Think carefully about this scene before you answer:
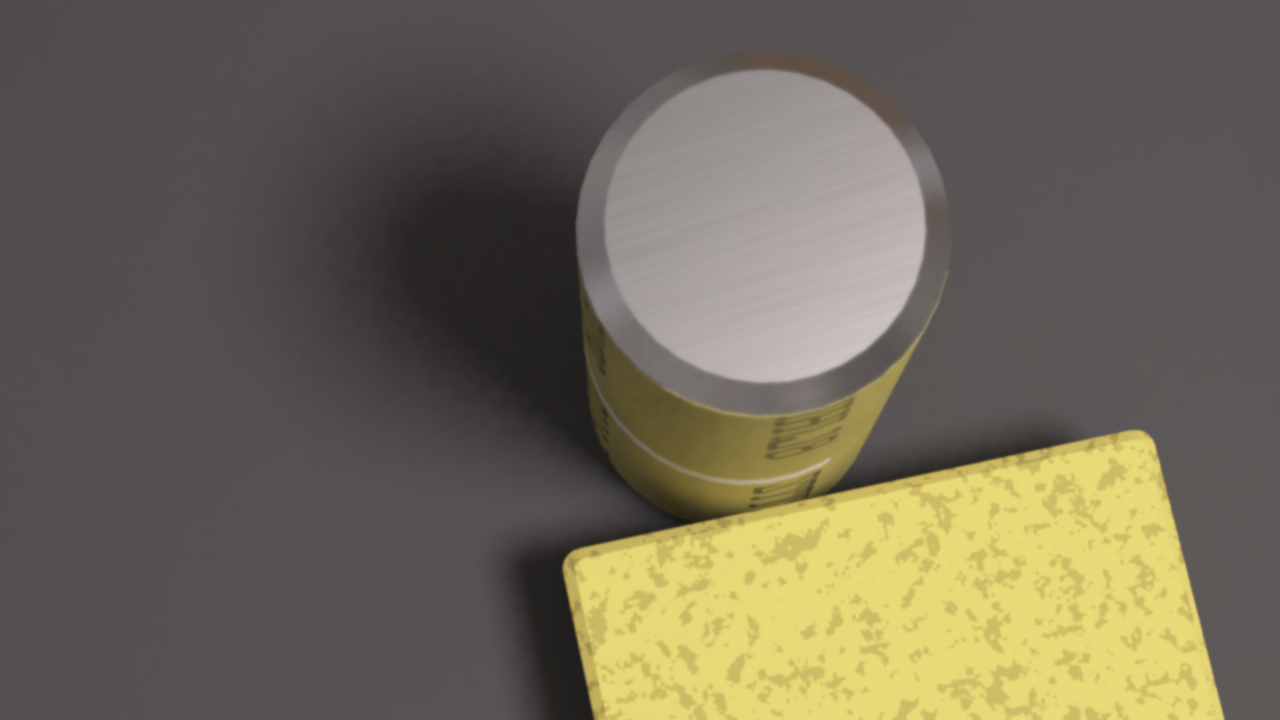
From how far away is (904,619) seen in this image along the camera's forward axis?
1.588 feet

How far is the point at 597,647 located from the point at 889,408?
80 mm

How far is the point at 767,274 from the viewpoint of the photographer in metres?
0.394

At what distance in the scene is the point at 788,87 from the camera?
0.399 meters

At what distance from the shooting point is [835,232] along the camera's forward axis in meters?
0.396

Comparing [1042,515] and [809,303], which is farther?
[1042,515]

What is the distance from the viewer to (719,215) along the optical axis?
396 mm

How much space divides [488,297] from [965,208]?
0.300 feet

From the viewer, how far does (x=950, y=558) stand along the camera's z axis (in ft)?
1.595

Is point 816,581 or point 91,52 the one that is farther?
point 91,52

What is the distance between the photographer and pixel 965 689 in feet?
1.581

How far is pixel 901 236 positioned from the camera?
1.298ft

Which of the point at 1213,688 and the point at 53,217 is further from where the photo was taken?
the point at 53,217

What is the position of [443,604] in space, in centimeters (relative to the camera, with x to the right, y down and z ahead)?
(-3.6, 4.5, 52.0)

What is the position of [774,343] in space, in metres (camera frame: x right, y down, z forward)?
(0.019, -0.002, 0.393)

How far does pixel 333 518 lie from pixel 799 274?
6.15 inches

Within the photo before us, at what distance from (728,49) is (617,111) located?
0.024 m
